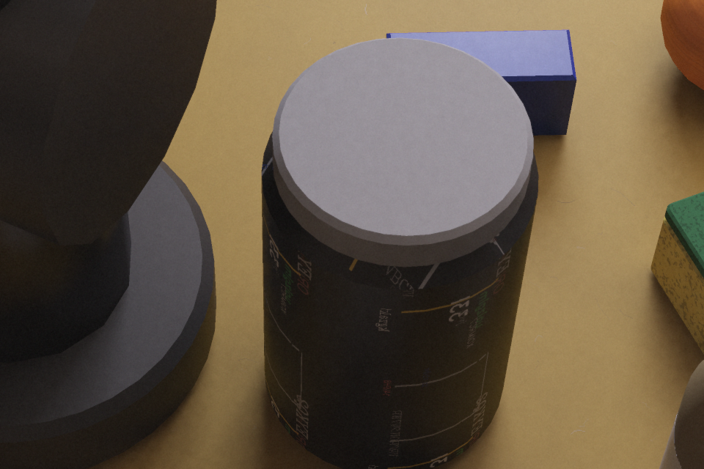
Report the depth value at the jar at (x=394, y=251).
(1) 970 mm
(2) 571 mm
Answer: (2) 571 mm
Distance of the spot at pixel (x=668, y=429) relative to the jar at (x=394, y=251)?
(1) 56 mm
(2) 32 mm
(3) 172 mm
(4) 98 mm
Answer: (3) 172 mm
Is the spot at pixel (x=173, y=107) in front of the spot at pixel (x=684, y=211), as seen from the camera?
(1) No
(2) Yes
Answer: (2) Yes
Need to know if the spot at pixel (x=668, y=429) is further from the camera than the spot at pixel (x=381, y=327).
(1) No
(2) Yes
Answer: (2) Yes
i need the depth for the spot at pixel (x=581, y=225)
(1) 745 mm
(2) 484 mm
Answer: (1) 745 mm
Which is nearer to the camera, would you say: the spot at pixel (x=17, y=415) or the spot at pixel (x=699, y=190)?
(1) the spot at pixel (x=699, y=190)
(2) the spot at pixel (x=17, y=415)
Answer: (2) the spot at pixel (x=17, y=415)
